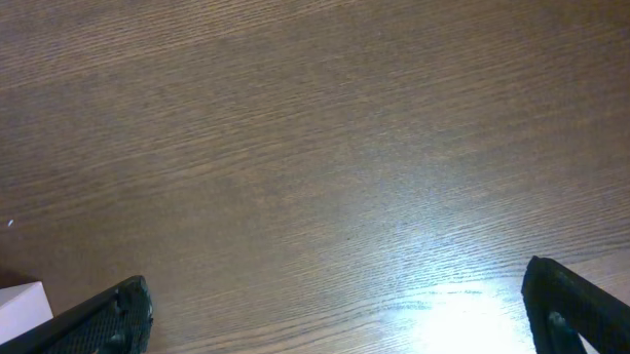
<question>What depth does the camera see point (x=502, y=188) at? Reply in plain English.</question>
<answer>The range from the camera to point (x=502, y=188) is 30 centimeters.</answer>
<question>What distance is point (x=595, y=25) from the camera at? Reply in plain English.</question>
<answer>In this image, the depth of point (x=595, y=25) is roughly 28 centimeters.</answer>
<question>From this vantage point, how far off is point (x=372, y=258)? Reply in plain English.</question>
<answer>The range from the camera to point (x=372, y=258) is 29 centimeters.</answer>
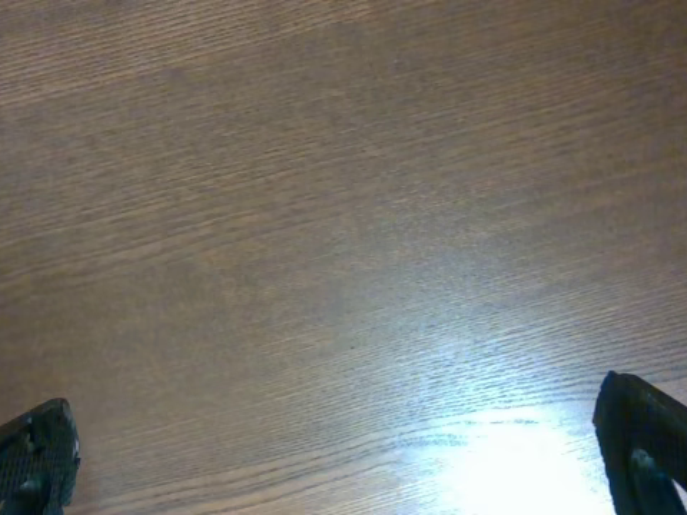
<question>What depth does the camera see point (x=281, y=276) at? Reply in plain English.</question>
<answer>The range from the camera to point (x=281, y=276) is 28 centimeters.</answer>
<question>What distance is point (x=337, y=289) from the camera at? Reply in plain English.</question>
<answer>In this image, the depth of point (x=337, y=289) is roughly 28 centimeters.</answer>
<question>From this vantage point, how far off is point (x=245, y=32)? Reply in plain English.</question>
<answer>The range from the camera to point (x=245, y=32) is 25 centimeters.</answer>
